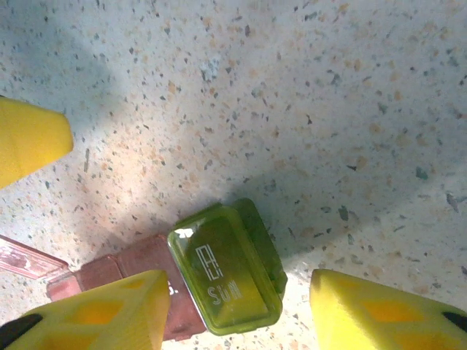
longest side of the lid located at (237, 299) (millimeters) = 41
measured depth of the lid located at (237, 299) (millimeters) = 91
